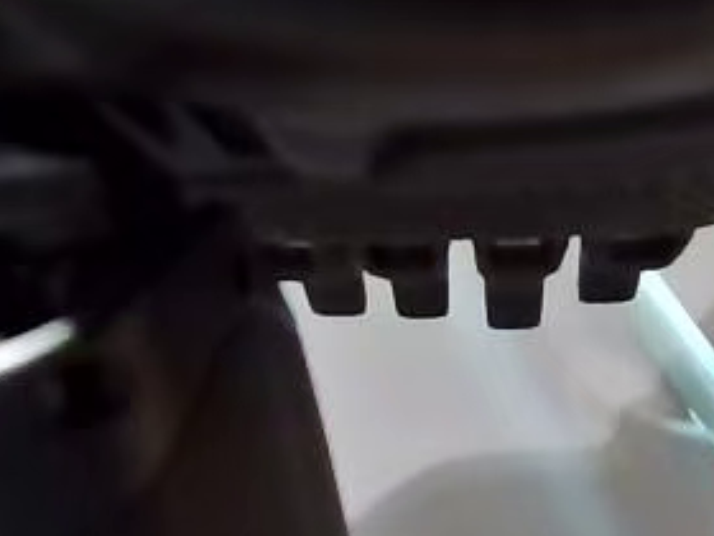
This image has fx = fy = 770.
From the viewpoint of this photo, the spot at pixel (x=19, y=182) is 50 mm away.
The depth of the spot at pixel (x=480, y=67) is 47 mm.
The depth of the spot at pixel (x=666, y=108) is 51 mm.
